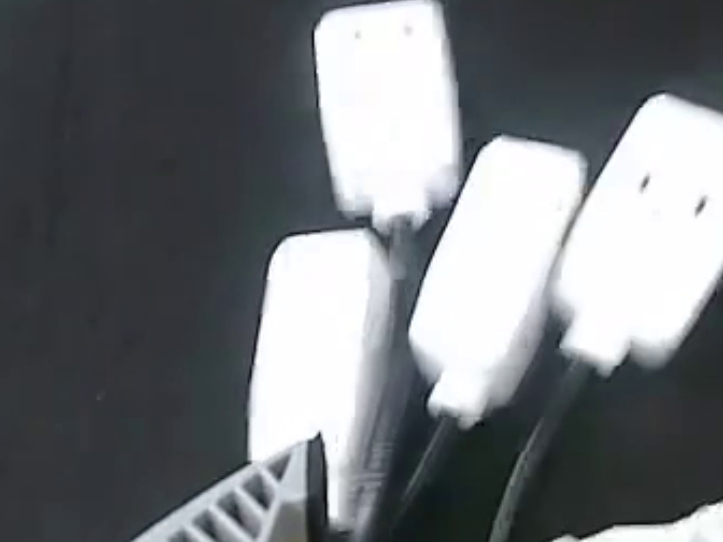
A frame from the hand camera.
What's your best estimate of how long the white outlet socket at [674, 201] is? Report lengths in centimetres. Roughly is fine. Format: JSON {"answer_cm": 6}
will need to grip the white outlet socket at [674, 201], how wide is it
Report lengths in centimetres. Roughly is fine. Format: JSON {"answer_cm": 3}
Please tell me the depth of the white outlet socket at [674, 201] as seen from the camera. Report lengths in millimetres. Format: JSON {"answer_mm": 203}
